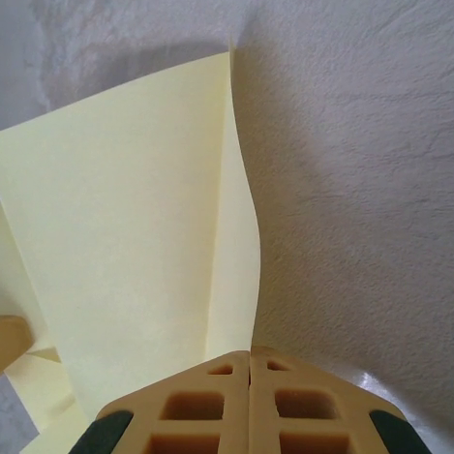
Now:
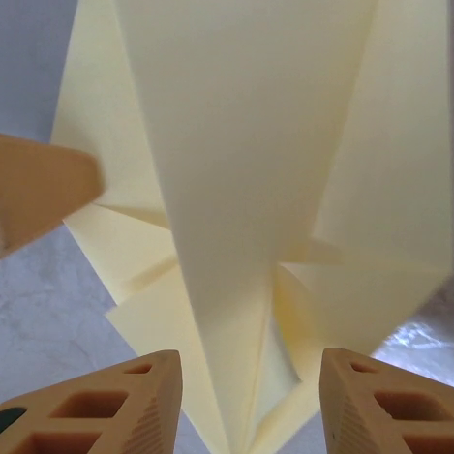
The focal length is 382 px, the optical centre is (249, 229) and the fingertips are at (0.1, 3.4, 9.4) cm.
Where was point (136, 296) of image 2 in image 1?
[54, 423]
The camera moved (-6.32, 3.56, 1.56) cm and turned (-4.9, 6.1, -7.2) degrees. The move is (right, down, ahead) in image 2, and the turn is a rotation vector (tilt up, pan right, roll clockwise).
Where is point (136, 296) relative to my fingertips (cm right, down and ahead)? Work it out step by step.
In image 1: (54, 423)
Lens distortion: small
Corrected for the turn = (54, 423) rotated by (4.9, -6.1, 7.2) degrees = (-14, 366)
Shift in x = -14 - 136 = -150 px
Pixels from centre = -14 - 249 = -263 px
Depth = (focal length · move right - pixels from centre · move ahead) / shift = (382 · (-6.32) - (-263) · 1.56) / (-150) = (-2414.24 - (-410.28)) / (-150) = -2003.96 / (-150) = 13.4 cm
Right of the camera = (x - centre x) · depth / focal length = (136 - 249) · 13.4 / 382 = -4.0 cm
Down from the camera = (y - centre y) · depth / focal length = (296 - 229) · 13.4 / 382 = 2.4 cm
From the fingertips = (right, down, depth) - fingertips = (-4.0, 2.4, 13.4) - (0.1, 3.4, 9.4) = (-4.1, -1.0, 4.0) cm
Is that point where the fingertips would close? no
